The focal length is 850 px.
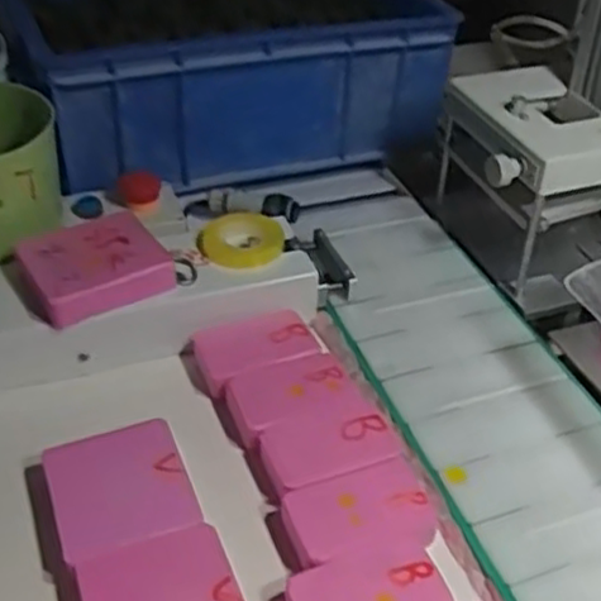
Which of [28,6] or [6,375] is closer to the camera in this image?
[6,375]

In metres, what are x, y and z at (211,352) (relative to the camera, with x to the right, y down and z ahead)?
(-0.053, 0.031, 0.517)

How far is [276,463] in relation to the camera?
455mm

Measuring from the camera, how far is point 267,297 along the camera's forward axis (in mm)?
541

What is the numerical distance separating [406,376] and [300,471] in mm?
110

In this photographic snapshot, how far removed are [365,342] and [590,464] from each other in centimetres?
16.0

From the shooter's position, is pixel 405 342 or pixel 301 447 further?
pixel 405 342

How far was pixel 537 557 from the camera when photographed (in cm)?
42.1

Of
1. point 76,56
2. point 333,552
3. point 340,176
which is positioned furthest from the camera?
point 340,176

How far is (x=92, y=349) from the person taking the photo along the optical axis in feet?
1.716

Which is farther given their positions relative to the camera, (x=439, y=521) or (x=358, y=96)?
(x=358, y=96)

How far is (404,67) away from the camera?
70.9cm

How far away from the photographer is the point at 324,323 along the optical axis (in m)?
0.572

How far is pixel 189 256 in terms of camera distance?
0.555m

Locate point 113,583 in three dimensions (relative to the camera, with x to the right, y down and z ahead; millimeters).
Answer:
(-88, 133, 400)

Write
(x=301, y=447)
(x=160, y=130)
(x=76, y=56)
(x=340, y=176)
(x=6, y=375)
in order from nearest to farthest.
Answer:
(x=301, y=447) < (x=6, y=375) < (x=76, y=56) < (x=160, y=130) < (x=340, y=176)

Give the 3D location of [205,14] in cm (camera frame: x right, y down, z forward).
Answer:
(-8.0, -24.2, 73.1)

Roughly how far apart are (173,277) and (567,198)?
263 millimetres

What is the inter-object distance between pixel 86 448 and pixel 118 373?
0.079 meters

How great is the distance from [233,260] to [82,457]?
164 mm

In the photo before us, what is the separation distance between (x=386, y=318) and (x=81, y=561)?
9.96 inches

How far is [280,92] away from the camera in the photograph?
0.687 meters

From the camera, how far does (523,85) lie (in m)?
0.622
